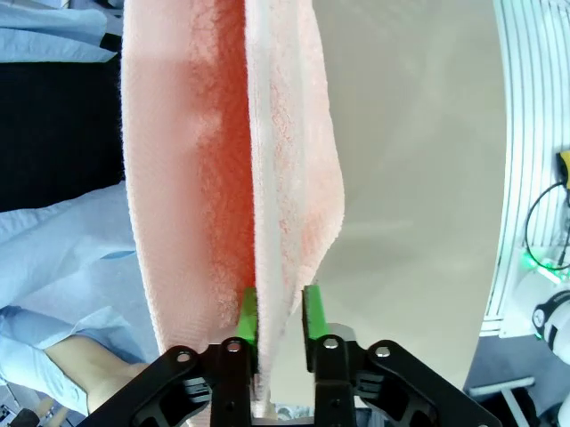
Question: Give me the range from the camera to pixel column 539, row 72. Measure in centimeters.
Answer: Depth: 49.2 cm.

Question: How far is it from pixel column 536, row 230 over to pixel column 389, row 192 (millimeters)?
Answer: I'd say 434 mm.

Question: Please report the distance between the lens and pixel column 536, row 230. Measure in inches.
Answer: Maybe 22.8 in.

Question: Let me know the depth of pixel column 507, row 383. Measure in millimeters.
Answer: The depth is 1540 mm.

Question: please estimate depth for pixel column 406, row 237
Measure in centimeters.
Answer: I'd say 48.7 cm.

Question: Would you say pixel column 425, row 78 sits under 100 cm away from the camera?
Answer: yep

